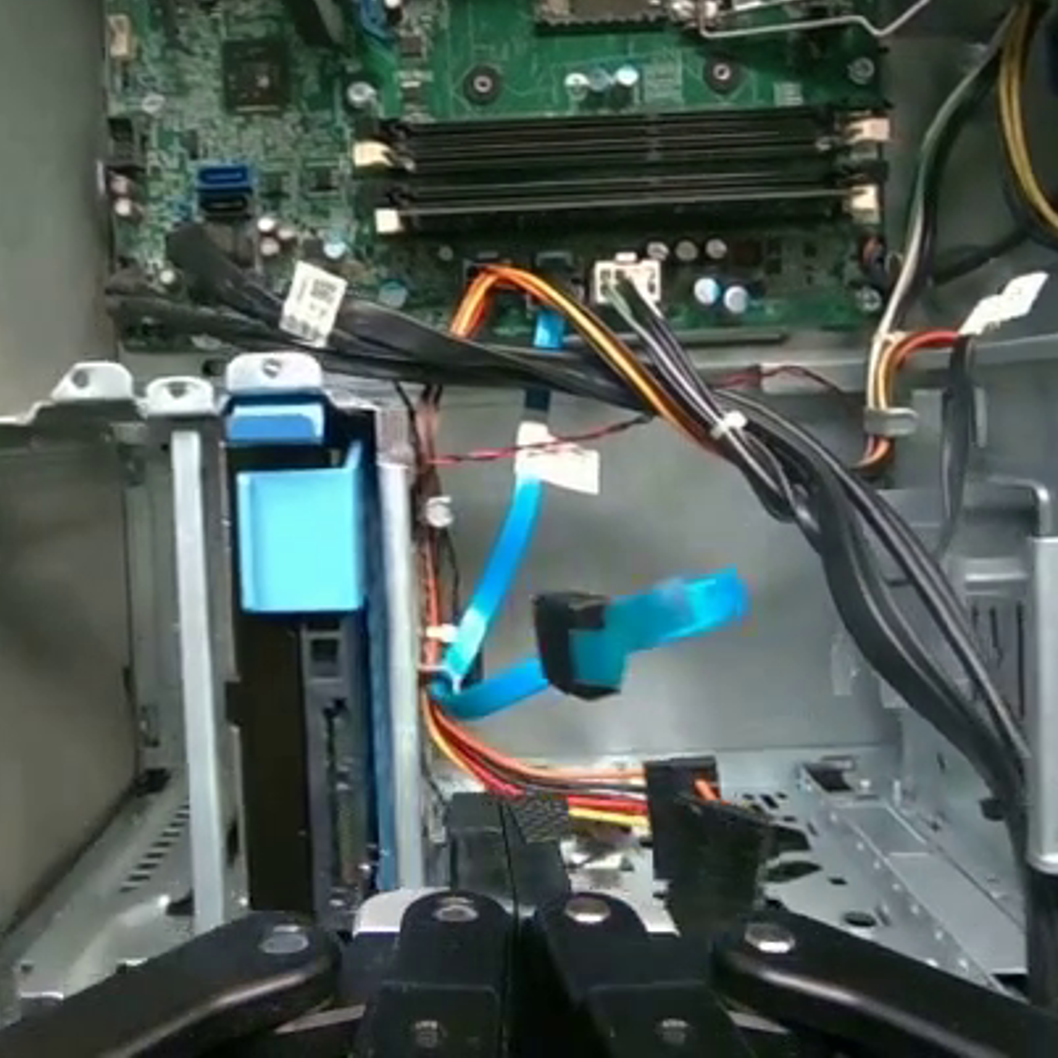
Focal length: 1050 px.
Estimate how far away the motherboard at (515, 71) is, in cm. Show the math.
Actual span ≈ 24.3 cm
Edge pixels: (106, 71), (880, 71)
Span in the image = 880 - 106 = 774 px
Distance = focal length × actual span / span in the image = 1050 × 24.3 / 774 = 33.0 cm
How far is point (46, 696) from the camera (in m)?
0.273
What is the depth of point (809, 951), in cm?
10.3
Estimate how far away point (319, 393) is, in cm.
19.3
